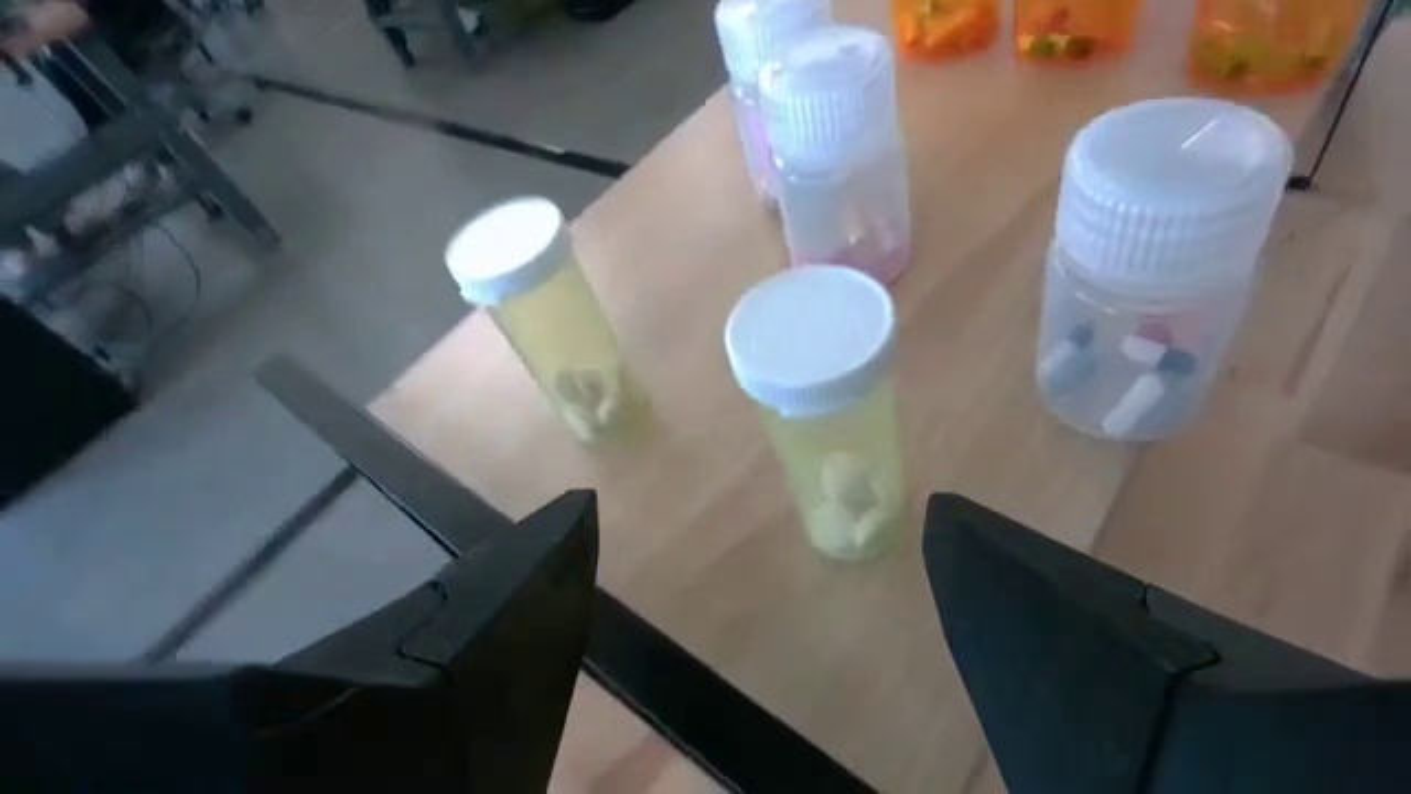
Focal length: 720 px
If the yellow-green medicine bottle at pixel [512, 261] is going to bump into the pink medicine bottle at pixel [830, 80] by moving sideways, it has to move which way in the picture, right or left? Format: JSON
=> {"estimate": "right"}
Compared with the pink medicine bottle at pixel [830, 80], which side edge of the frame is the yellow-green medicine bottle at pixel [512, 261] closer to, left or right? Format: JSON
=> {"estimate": "left"}
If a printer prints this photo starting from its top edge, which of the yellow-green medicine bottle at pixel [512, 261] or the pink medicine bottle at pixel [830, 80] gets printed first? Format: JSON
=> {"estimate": "the pink medicine bottle"}
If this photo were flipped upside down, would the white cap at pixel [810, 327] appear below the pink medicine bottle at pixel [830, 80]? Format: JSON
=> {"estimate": "no"}
